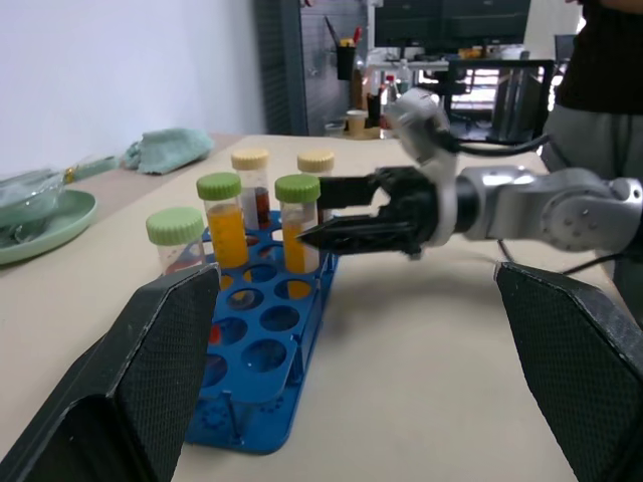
- point (541, 388) camera range: 3.2 in
- point (306, 298) z-depth: 11.4 in
- point (243, 144) distance from lens: 33.3 in
- point (205, 324) z distance from camera: 3.6 in
- point (223, 178) depth (from camera): 12.2 in
- Distance (point (541, 388), point (331, 284)): 11.7 in
- viewer distance to point (331, 284): 14.8 in
- real distance point (243, 144) to point (306, 298): 24.8 in
